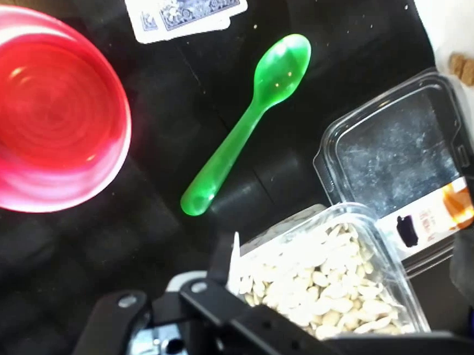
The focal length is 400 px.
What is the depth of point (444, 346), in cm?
9.3
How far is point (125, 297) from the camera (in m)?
0.107
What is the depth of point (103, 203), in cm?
31.5
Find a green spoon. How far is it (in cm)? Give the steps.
Position in the image: (247, 122)
Edges: (198, 215), (301, 34)
Size in pixels = sqrt((301 - 198)^2 + (215 - 34)^2) = 208 px
Physical size: about 16.1 cm
Distance from the camera = focal length * physical size / size in pixels = 400 * 16.1 / 208 = 31.0 cm
